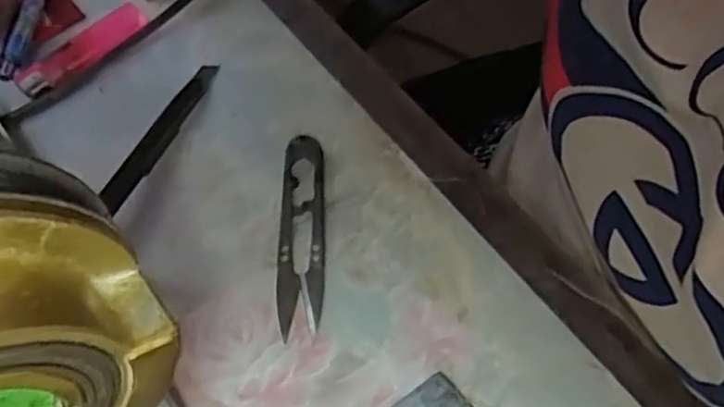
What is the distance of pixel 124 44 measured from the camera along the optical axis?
1.307 feet

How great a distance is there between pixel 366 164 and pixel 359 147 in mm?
11

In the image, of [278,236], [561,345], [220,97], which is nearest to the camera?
[561,345]

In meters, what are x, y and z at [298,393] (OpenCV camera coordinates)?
(-0.027, 0.082, 0.303)

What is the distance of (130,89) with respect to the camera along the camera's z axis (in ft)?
1.290

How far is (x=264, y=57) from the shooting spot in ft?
1.296

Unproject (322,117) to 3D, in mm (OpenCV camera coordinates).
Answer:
(-21, -45, 371)

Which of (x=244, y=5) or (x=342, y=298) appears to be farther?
(x=244, y=5)

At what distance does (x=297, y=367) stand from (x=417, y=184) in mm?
108

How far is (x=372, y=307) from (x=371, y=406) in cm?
4.5

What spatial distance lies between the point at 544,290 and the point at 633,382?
5.3cm

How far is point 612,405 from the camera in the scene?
296 millimetres

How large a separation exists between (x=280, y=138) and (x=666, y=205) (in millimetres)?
194

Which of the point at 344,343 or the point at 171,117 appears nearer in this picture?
the point at 344,343

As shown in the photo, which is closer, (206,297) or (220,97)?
(206,297)

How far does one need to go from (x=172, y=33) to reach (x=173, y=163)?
0.292 feet

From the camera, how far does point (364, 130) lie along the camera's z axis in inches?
14.41

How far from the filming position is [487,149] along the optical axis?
0.507 m

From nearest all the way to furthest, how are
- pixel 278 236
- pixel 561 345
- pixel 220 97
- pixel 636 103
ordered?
pixel 636 103 → pixel 561 345 → pixel 278 236 → pixel 220 97

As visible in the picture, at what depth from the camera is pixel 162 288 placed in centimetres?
32.8

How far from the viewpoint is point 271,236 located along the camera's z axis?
34.1 cm

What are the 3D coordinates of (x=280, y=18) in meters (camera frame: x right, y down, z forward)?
(-0.047, -0.106, 0.403)

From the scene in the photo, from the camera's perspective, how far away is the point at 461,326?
316 mm
